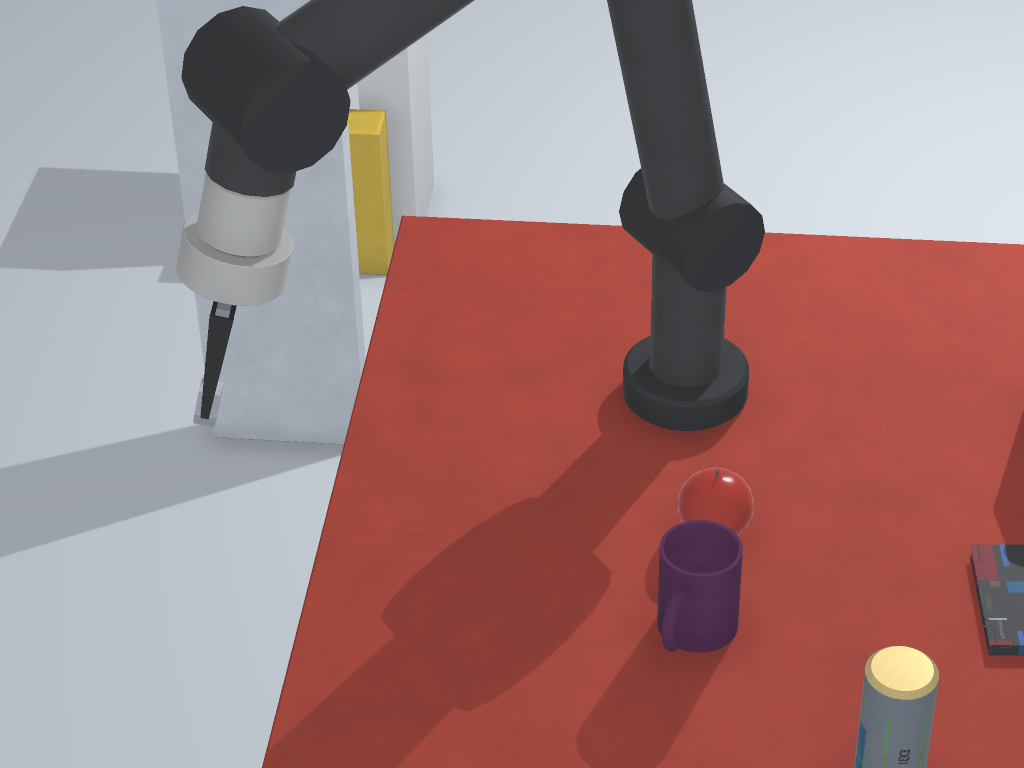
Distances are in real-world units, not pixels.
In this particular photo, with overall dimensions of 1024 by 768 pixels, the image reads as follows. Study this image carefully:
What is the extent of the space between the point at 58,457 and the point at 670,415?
1.215m

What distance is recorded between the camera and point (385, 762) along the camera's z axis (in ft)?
5.822

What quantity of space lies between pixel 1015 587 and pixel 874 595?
116 millimetres

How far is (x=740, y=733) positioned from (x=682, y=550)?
0.164 metres

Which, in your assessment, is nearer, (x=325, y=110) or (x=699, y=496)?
(x=325, y=110)

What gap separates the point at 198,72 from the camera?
164.5cm

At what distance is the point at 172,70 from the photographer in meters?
2.693

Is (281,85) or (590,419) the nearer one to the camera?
(281,85)

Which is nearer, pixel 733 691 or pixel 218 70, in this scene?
pixel 218 70

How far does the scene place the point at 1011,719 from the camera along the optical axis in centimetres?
179.8

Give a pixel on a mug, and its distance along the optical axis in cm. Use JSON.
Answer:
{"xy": [699, 586], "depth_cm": 181.4}

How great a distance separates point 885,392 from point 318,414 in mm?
1069

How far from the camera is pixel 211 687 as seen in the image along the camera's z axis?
2695 millimetres

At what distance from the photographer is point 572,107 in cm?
367.7

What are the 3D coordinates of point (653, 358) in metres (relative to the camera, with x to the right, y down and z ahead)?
(0.128, -0.023, 2.079)

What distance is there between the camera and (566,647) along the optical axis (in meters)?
1.868

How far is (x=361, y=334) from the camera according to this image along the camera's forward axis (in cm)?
294.4

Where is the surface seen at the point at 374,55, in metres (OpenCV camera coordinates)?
(-0.099, -0.237, 1.655)
